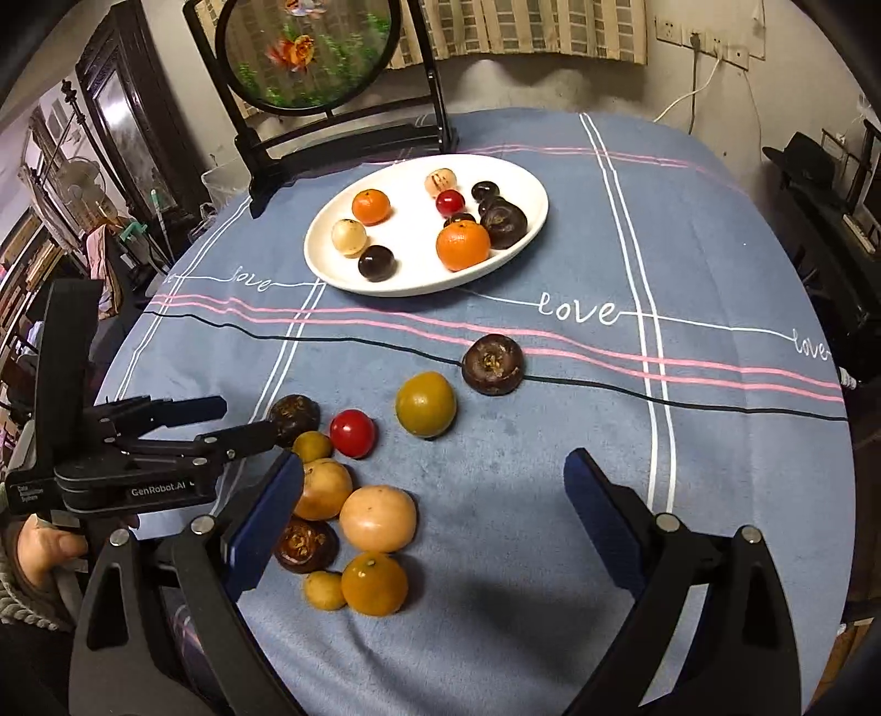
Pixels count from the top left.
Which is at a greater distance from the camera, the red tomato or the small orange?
The red tomato
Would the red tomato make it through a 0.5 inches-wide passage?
No
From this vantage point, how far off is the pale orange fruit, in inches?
6.7 inches
